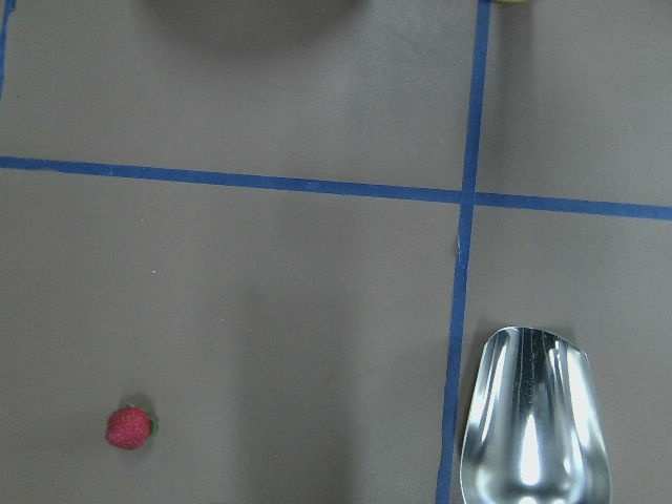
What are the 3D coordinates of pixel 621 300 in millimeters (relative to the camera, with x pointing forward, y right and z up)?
(359, 210, -37)

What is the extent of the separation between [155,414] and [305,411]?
11.8 cm

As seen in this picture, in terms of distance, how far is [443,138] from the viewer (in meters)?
0.38

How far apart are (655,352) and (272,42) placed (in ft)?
1.24

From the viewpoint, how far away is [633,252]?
1.182ft

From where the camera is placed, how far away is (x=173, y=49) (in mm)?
402

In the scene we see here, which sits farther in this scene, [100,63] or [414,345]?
[100,63]

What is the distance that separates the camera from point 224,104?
395mm

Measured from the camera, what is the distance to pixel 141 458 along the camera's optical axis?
38.0cm

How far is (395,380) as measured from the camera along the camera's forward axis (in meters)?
0.37

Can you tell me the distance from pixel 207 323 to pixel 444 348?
185 millimetres

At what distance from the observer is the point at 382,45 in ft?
1.27

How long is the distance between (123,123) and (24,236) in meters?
0.12

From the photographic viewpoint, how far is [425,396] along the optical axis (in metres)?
0.37

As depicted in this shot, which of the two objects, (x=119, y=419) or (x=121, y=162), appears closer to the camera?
(x=119, y=419)

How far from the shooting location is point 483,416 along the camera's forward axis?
35.2 centimetres

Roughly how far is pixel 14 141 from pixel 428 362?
15.25 inches

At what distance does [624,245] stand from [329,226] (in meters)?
0.22

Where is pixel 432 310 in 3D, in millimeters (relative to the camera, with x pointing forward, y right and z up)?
(370, 72, -46)

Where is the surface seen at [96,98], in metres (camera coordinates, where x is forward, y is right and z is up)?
(0.405, -0.201, 0.127)

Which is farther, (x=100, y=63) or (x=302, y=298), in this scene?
(x=100, y=63)
